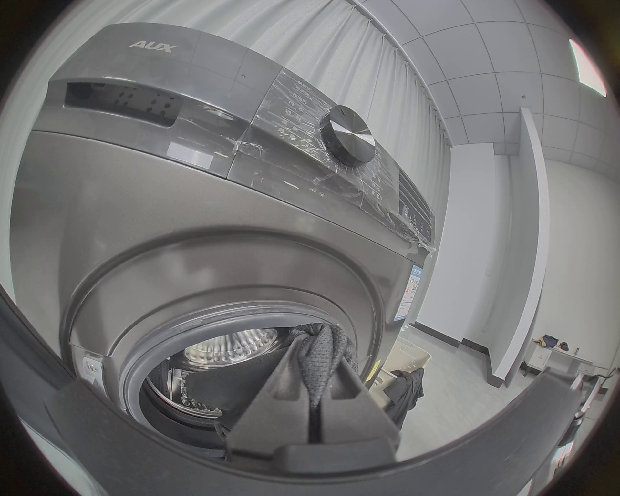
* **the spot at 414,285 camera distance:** 31.1 cm
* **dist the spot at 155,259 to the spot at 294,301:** 13.1 cm
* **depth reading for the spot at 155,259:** 9.5 cm
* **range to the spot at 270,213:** 12.6 cm
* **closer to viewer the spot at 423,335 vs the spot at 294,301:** the spot at 294,301
